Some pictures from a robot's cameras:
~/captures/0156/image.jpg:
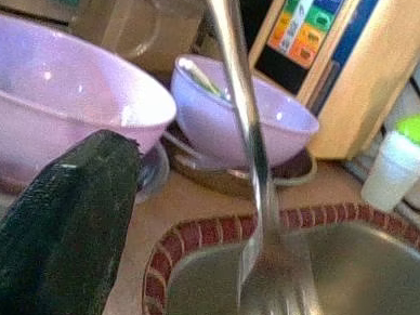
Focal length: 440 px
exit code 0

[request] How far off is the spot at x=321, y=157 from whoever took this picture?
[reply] 0.462 m.
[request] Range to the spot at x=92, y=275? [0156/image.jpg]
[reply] 0.077 m.
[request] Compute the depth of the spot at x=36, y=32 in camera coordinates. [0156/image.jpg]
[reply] 0.312 m.
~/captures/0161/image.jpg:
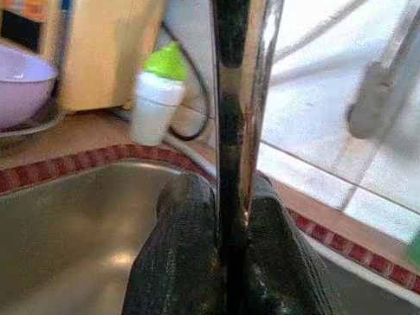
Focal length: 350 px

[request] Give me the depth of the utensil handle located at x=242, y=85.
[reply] 0.058 m.
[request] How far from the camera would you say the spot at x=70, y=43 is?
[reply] 0.338 m.
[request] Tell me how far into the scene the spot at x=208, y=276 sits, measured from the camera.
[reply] 0.060 m.
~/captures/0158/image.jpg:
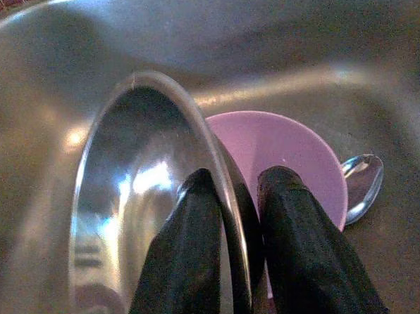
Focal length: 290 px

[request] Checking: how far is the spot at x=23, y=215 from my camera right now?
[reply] 0.272 m.
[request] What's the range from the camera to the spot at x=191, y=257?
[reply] 0.060 m.
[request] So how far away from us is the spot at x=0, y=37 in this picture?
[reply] 0.245 m.
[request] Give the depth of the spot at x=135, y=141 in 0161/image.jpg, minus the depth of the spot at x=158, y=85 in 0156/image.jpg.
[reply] 0.088 m.
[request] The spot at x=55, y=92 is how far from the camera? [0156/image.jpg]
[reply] 0.303 m.
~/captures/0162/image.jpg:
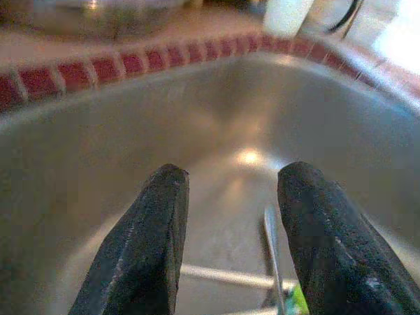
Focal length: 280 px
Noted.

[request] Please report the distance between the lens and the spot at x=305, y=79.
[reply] 0.285 m.
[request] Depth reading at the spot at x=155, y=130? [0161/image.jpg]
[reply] 0.396 m.
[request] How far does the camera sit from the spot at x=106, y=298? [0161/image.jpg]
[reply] 0.375 m.
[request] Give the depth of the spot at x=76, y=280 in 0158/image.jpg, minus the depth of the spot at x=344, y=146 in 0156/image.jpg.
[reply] -0.298 m.
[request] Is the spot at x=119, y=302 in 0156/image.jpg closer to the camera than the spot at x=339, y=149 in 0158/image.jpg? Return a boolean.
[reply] True
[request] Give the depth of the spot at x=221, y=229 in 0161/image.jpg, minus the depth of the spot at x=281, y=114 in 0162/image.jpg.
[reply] -0.239 m.
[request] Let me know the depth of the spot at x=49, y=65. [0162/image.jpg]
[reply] 0.168 m.
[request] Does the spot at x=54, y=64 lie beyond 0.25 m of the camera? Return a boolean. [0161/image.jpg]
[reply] True
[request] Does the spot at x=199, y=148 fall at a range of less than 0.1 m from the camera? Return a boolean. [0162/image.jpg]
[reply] False
